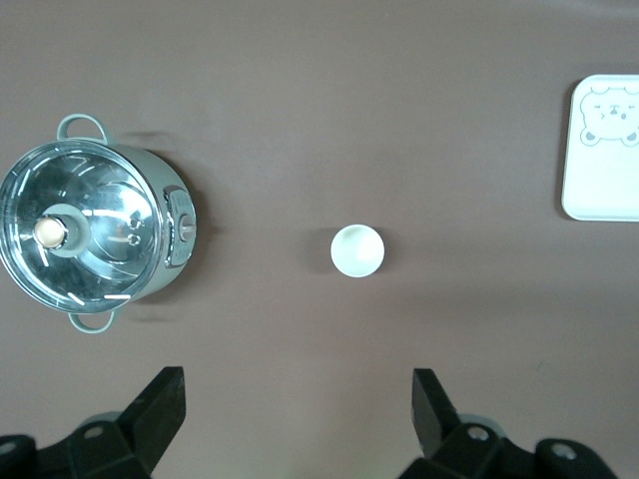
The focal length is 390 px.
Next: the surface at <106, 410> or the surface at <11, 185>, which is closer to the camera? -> The surface at <11, 185>.
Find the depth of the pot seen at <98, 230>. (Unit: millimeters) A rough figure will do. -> 602 mm.
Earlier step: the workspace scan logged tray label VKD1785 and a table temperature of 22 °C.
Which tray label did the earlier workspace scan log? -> VKD1785
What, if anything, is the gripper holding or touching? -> Nothing
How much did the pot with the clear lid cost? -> The photo can't tell what the pot cost.
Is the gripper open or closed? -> The gripper is open.
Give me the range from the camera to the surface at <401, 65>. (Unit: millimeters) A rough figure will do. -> 606 mm.
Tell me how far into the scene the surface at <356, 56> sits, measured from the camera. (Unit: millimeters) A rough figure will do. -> 608 mm.
